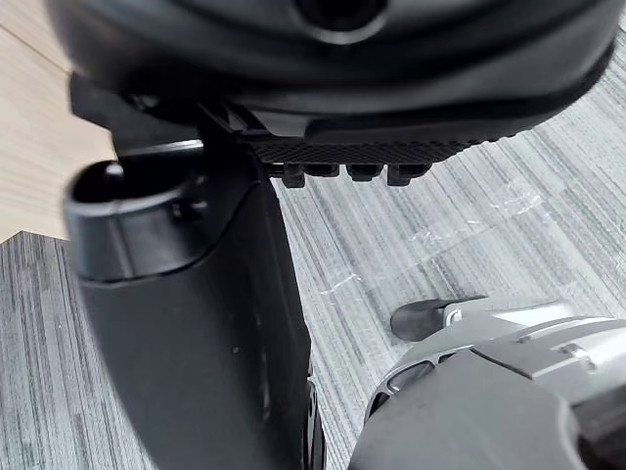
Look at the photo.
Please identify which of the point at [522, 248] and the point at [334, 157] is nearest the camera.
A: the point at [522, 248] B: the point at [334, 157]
B
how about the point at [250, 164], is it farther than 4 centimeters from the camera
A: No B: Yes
B
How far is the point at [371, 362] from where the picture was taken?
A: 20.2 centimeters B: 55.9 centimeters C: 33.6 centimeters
B
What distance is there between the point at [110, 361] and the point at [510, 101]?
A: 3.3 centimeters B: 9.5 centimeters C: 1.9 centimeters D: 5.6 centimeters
B
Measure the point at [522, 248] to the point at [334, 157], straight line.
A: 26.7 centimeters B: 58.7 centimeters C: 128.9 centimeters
B
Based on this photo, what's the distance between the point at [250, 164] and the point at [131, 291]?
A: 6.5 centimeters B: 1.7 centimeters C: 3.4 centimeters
C
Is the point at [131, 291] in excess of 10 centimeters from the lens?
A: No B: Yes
A
